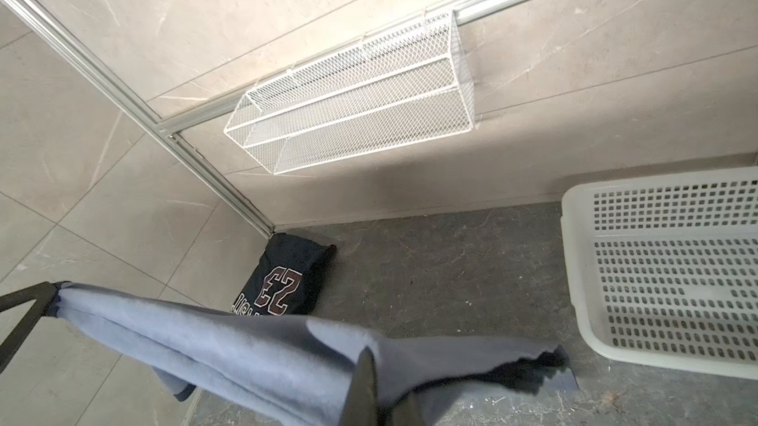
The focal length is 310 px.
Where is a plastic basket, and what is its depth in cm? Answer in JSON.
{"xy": [701, 247], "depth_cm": 49.5}
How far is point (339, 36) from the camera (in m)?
0.52
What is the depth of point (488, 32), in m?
0.47
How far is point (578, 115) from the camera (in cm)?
52.7
